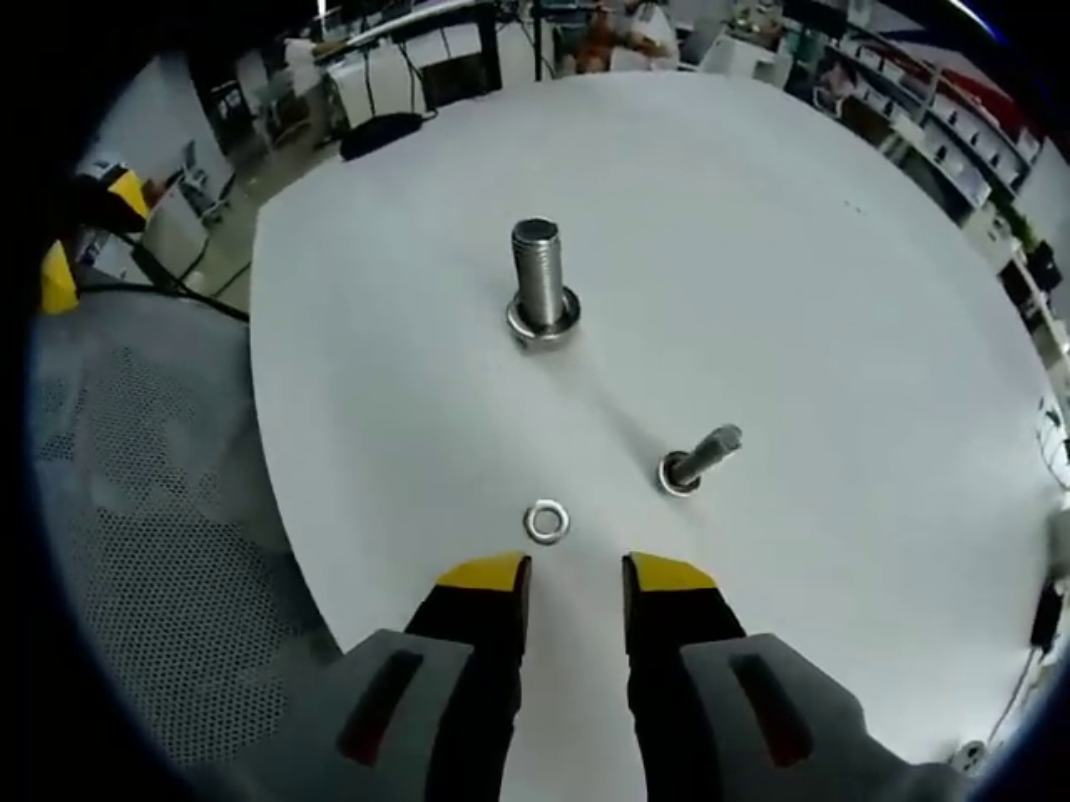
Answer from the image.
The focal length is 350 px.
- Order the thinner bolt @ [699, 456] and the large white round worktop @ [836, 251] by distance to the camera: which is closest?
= thinner bolt
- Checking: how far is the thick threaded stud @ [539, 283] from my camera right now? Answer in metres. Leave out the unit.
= 0.142
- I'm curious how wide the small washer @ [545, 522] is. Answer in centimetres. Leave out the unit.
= 2.1
